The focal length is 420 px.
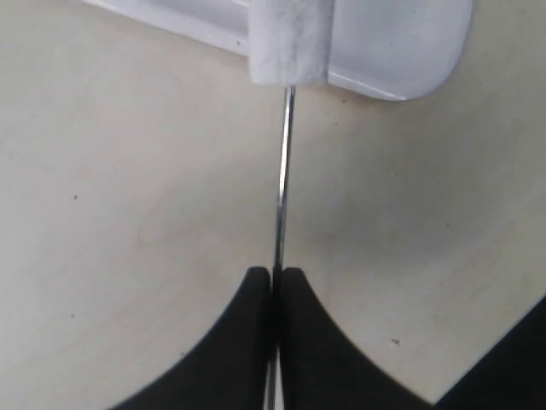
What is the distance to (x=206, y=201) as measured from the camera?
0.160 m

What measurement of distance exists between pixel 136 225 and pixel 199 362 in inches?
3.56

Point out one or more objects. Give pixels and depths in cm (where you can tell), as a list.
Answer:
- thin metal skewer [281,183]
- white tray [401,43]: 17.6 cm

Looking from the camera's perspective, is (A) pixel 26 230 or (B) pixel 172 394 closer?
(B) pixel 172 394

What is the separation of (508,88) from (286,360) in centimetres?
17.1

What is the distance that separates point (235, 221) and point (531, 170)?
14.4 centimetres

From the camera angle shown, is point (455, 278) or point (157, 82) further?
point (455, 278)

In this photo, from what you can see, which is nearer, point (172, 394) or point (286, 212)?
point (172, 394)

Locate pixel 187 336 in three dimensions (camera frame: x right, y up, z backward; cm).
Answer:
(-3.2, -5.7, -16.0)

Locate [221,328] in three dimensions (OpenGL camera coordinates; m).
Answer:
(-0.010, -0.028, -0.084)

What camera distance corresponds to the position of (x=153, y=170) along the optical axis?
0.504ft

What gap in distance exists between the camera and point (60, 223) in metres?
0.146

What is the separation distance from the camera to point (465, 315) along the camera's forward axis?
0.194 metres

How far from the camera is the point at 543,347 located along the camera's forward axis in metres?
0.206

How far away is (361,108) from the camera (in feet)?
0.574

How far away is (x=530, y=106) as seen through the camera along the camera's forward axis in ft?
0.653

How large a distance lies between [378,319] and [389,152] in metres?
0.072

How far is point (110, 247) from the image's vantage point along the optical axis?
15.1 centimetres
